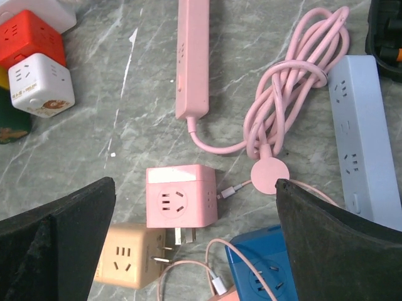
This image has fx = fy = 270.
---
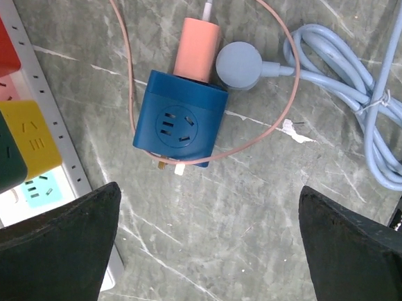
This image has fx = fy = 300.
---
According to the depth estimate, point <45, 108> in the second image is 267 mm from the camera.
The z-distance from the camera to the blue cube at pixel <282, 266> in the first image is 225 mm.
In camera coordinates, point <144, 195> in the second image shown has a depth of 298 mm.
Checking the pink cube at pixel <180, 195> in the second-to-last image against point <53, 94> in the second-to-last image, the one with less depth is the pink cube at pixel <180, 195> in the second-to-last image.
